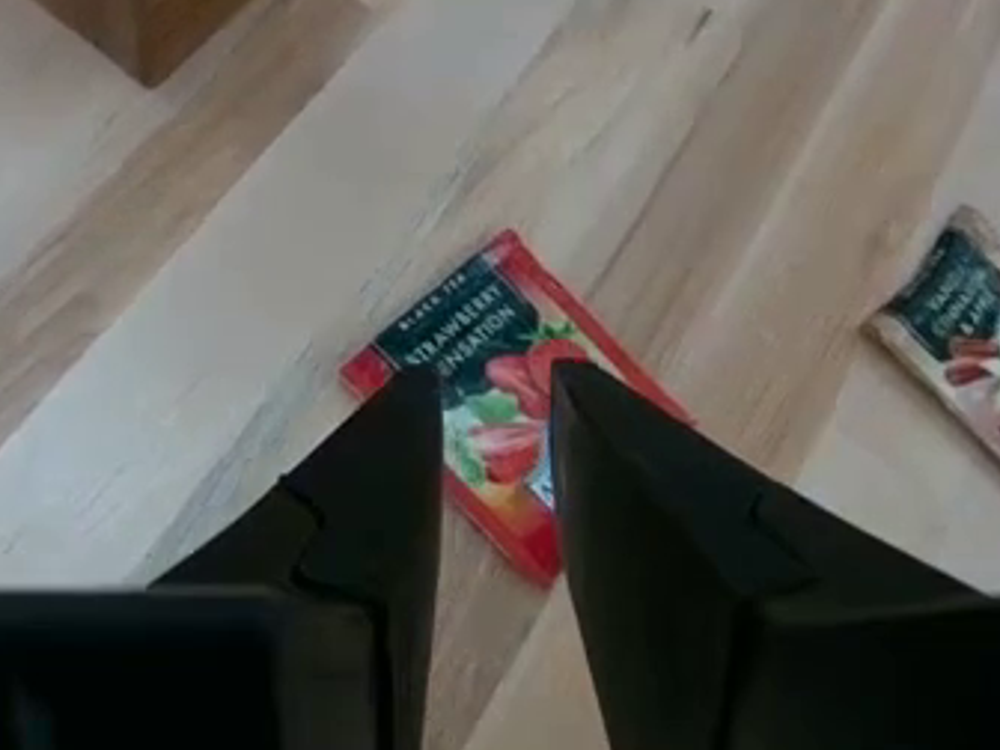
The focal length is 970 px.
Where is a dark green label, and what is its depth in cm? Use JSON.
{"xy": [953, 302], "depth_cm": 29.6}
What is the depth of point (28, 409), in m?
0.237
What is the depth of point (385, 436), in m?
0.085
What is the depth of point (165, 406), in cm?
24.4
